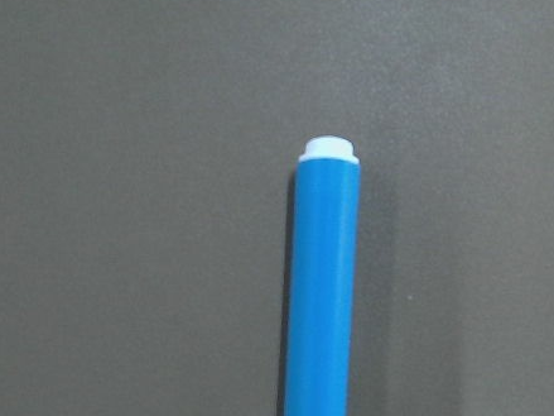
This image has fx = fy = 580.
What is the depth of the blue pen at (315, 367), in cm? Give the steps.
Real size ≈ 1.5 cm
Edge pixels: (287, 366), (347, 369)
Size in pixels = √((347 − 287)² + (369 − 366)²) = 60 px
Distance = focal length × real size ÷ size in pixels = 580 × 1.5 ÷ 60 = 14.5 cm
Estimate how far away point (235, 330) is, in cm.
15.4
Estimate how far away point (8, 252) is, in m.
0.152
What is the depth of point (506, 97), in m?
0.157
